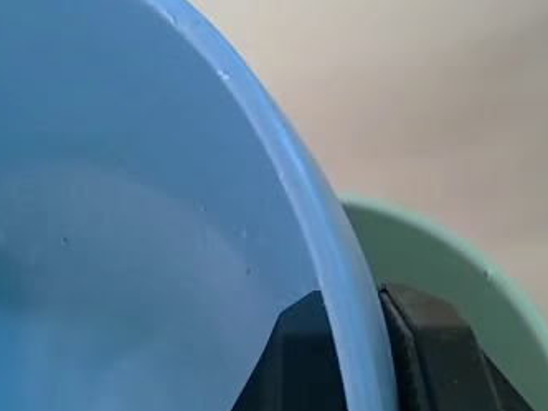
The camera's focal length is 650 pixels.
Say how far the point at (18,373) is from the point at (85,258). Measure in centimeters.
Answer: About 3.6 cm
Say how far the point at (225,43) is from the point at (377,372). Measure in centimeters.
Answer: About 4.1 cm
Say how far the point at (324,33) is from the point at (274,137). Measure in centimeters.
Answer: About 24.8 cm
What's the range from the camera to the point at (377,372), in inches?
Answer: About 2.5 in
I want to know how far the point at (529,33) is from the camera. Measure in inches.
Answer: About 9.9 in
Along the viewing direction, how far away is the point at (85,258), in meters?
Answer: About 0.136 m
